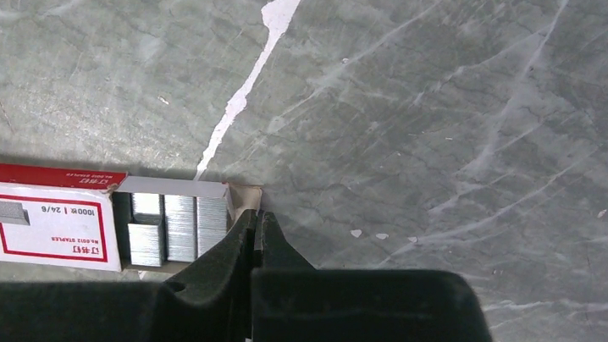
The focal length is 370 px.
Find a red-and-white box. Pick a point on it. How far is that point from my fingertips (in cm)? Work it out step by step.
Where the fingertips would meet: at (259, 218), depth ≈ 14.9 cm
Red-and-white box: at (25, 213), depth ≈ 14.2 cm
Forward = object depth - fingertip depth = 14.2 - 14.9 = -0.7 cm
Right of the fingertips ≈ -9.1 cm
Down from the fingertips ≈ -0.2 cm
Distance = √(forward² + right² + down²) = √((-0.7)² + (-9.1)² + (-0.2)²) = 9.1 cm
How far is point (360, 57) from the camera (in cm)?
13.0
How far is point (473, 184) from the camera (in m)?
0.145
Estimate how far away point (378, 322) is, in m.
0.031
